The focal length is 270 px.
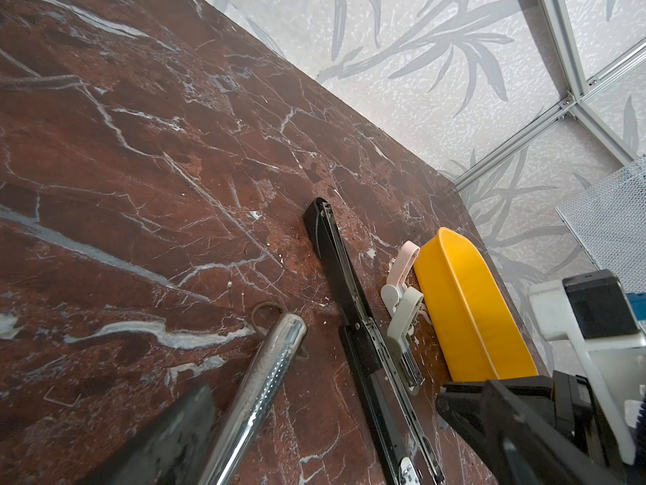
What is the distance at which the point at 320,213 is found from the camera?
312 mm

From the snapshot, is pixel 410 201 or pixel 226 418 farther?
pixel 410 201

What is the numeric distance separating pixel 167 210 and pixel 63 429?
13.9cm

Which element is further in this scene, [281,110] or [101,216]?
[281,110]

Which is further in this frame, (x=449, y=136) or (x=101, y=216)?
(x=449, y=136)

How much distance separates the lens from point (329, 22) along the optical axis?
0.505 m

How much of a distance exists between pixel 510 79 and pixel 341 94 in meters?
0.437

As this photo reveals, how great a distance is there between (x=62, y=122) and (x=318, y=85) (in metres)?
0.435

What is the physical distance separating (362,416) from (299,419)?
6.8 cm

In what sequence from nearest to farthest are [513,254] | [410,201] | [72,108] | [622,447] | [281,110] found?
1. [622,447]
2. [72,108]
3. [281,110]
4. [410,201]
5. [513,254]

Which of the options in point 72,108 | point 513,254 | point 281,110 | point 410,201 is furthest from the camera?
point 513,254

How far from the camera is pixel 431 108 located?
0.683 metres

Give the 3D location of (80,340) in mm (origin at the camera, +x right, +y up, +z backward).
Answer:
(-134, -51, -164)

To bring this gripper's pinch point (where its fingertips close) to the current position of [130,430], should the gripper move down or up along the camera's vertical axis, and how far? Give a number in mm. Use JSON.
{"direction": "down", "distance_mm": 45}

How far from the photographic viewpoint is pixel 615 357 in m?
0.141

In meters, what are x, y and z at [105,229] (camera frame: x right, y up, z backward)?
(-0.146, 0.008, -0.198)

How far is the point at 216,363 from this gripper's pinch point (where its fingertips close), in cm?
13.5

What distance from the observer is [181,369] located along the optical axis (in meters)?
0.185

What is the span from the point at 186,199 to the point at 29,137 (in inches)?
3.78

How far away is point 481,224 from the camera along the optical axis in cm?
84.6

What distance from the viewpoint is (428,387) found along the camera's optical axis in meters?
0.321

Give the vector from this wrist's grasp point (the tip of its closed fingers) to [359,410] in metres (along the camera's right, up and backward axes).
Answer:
(0.027, -0.094, -0.155)

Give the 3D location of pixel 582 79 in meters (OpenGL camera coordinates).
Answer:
(0.656, 0.385, -0.627)

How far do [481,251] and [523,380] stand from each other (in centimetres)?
60.8

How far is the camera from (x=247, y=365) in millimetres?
209

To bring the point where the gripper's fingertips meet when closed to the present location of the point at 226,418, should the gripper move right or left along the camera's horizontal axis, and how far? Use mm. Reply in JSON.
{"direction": "left", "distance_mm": 64}

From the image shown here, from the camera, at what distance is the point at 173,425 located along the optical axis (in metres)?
0.080
